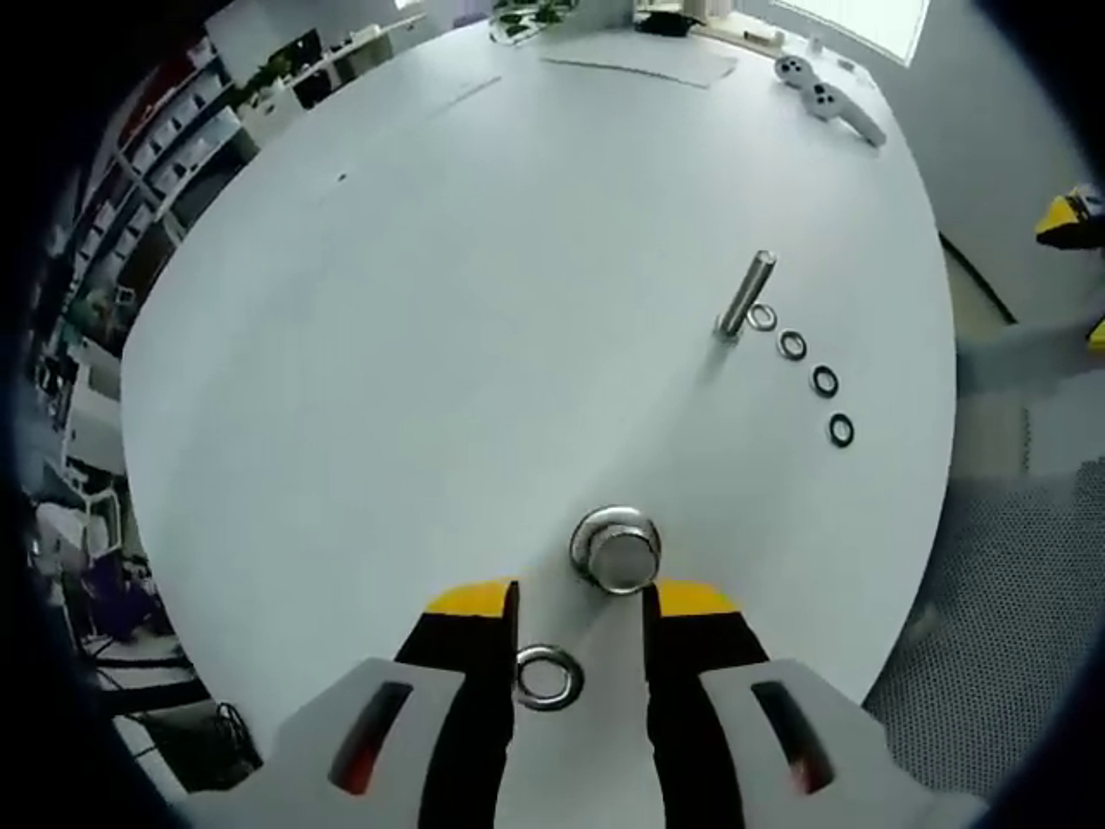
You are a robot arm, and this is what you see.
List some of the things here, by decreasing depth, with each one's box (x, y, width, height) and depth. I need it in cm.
1. silver metal ring: [746, 302, 31, 30]; 18.5 cm
2. silver metal ring: [777, 330, 31, 31]; 17.8 cm
3. silver metal cylinder: [715, 250, 62, 90]; 17.2 cm
4. silver metal ring: [810, 364, 29, 35]; 17.1 cm
5. silver metal ring: [827, 413, 28, 34]; 16.2 cm
6. silver metal ring: [515, 644, 69, 68]; 13.7 cm
7. silver metal cylinder: [570, 506, 91, 90]; 9.2 cm

